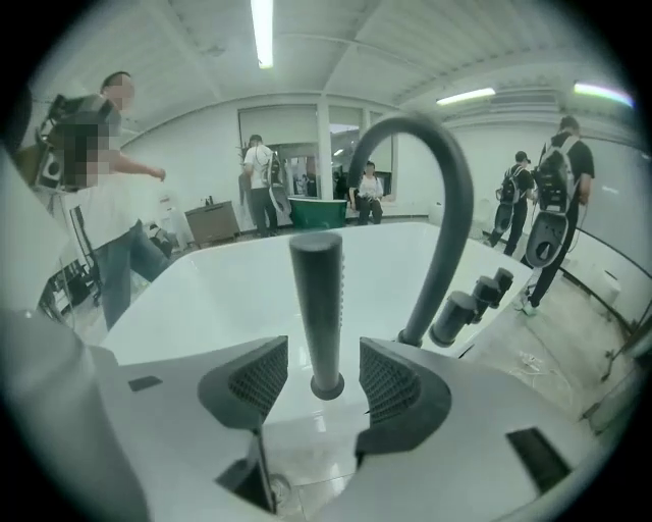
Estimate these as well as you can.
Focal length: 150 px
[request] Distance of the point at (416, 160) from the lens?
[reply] roughly 3047 mm
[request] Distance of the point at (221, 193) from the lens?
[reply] roughly 2467 mm
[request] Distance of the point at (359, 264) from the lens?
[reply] roughly 845 mm
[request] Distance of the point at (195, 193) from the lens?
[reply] roughly 2299 mm
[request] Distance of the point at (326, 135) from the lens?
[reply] roughly 2576 mm
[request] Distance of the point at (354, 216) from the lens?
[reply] roughly 3483 mm
